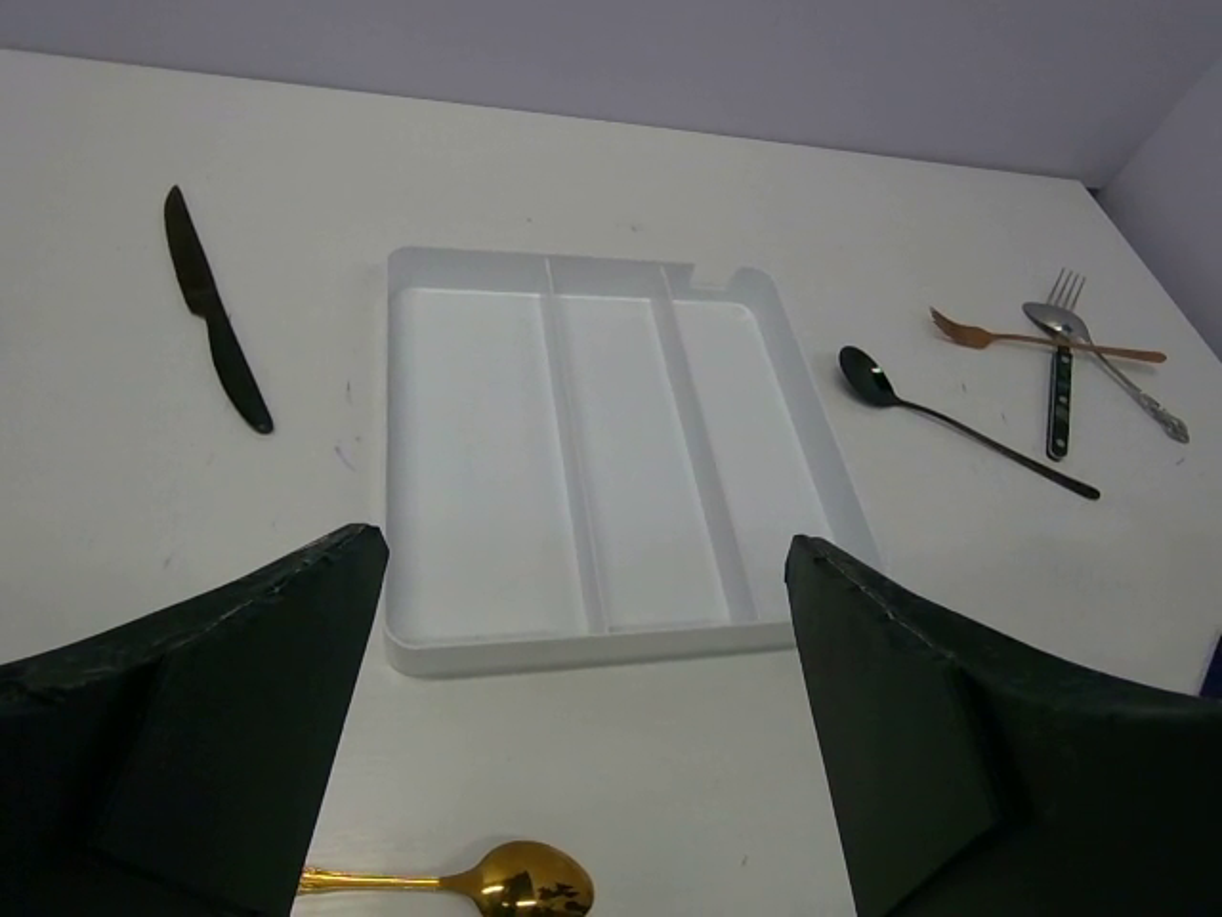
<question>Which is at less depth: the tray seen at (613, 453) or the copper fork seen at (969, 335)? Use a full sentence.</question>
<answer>Checking the tray seen at (613, 453) against the copper fork seen at (969, 335), the one with less depth is the tray.</answer>
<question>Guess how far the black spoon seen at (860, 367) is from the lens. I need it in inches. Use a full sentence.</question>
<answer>The z-distance from the camera to the black spoon seen at (860, 367) is 20.4 inches.</answer>
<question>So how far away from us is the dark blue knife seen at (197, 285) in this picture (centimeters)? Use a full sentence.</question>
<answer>In this image, the depth of the dark blue knife seen at (197, 285) is roughly 45.2 centimeters.</answer>
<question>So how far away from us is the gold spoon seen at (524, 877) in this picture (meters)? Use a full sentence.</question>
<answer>Seen from the camera, the gold spoon seen at (524, 877) lies at a depth of 0.312 meters.</answer>
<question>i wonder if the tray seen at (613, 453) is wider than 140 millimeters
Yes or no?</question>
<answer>Yes.</answer>
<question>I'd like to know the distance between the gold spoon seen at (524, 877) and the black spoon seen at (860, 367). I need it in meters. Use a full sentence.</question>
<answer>A straight line from the gold spoon seen at (524, 877) to the black spoon seen at (860, 367) would be 0.380 meters long.</answer>
